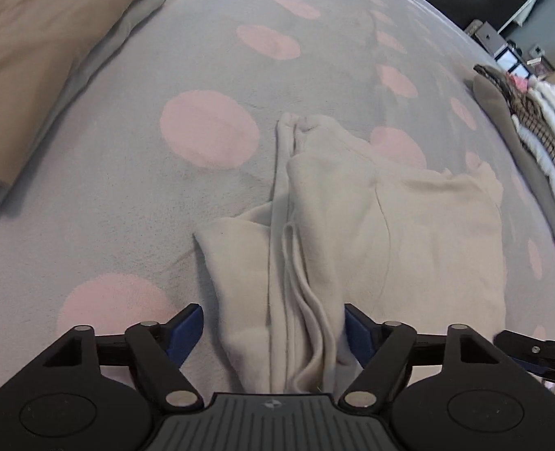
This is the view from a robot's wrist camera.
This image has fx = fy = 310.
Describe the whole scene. A crumpled, cream-coloured piece of fabric lies on a grey surface patterned with pink dots. Black gripper parts with blue pads reach in from the bottom edge. More fabric and some clutter can be seen near the top right corner, and a plain brownish shape fills part of the top left.
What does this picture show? It shows a black gripper with blue pads in front of a bunched-up cream cloth item on a grey sheet with pink dots.
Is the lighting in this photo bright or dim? Fairly dim and soft
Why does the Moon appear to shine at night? The Moon reflects light from the Sun.
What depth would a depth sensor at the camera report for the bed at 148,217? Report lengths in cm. Close to 16 centimeters.
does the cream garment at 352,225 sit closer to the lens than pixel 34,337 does no
